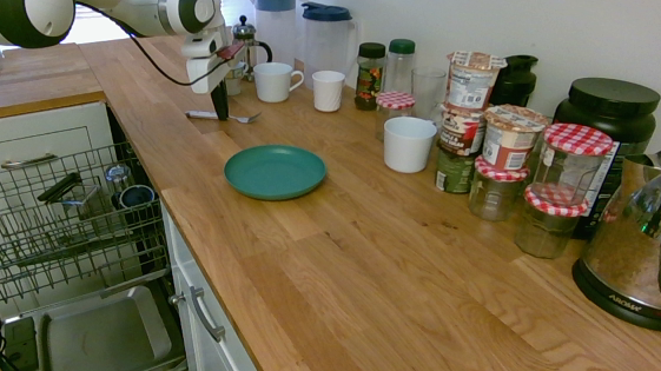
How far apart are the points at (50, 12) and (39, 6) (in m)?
0.013
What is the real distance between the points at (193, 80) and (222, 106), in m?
0.130
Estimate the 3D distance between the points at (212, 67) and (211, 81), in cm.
3.5
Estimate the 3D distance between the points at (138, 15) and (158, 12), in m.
0.049
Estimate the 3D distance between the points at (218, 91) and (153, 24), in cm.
21.9
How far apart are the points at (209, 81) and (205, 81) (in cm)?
1.8
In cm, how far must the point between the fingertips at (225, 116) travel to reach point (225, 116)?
1.4
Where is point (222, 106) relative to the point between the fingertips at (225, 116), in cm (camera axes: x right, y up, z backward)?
-0.4, 1.7, 3.2
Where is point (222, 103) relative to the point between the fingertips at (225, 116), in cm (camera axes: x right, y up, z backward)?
-0.3, 2.4, 3.9
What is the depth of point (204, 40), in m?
0.962
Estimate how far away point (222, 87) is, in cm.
107.0
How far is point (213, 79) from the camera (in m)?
1.008
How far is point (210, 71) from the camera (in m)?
0.992
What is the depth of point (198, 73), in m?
0.963
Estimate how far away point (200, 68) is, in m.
0.958
